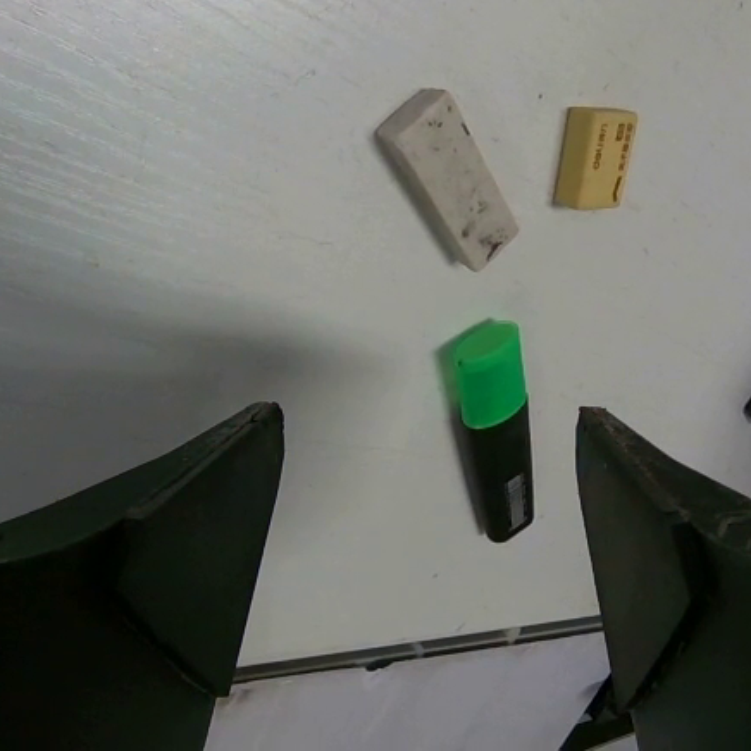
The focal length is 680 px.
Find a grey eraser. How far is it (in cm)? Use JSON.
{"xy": [426, 138], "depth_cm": 18.2}
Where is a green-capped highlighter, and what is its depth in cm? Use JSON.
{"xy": [488, 362], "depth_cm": 22.7}
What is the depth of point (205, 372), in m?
0.185
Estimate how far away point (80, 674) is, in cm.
7.1
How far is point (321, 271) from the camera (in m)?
0.193
